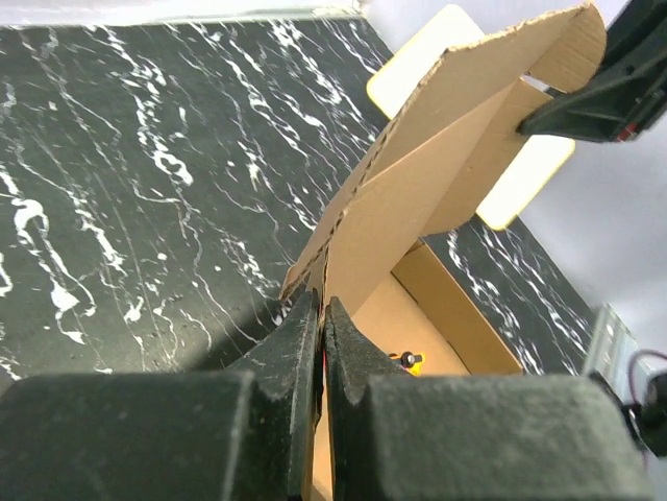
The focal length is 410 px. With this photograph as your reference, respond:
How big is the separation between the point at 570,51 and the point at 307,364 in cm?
30.8

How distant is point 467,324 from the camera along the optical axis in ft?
1.439

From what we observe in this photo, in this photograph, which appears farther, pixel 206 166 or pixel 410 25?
pixel 410 25

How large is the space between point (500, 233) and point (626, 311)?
1.033 ft

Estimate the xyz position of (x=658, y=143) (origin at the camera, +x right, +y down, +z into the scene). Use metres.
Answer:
(0.515, -0.170, 0.626)

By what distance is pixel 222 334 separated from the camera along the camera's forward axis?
345 mm

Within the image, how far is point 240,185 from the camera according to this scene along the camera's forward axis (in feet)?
1.403

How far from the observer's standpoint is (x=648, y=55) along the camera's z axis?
29.4 cm

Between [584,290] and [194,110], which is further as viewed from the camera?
[584,290]

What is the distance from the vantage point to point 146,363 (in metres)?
0.303

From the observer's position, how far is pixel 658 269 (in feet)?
2.290

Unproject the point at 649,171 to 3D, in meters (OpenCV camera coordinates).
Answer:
(0.519, -0.131, 0.646)

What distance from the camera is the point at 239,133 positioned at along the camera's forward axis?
1.509 feet

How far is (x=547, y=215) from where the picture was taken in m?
0.752

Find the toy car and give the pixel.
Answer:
(408,360)

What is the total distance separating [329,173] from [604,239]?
0.540 metres

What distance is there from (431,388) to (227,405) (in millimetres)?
16

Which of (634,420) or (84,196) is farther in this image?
(634,420)
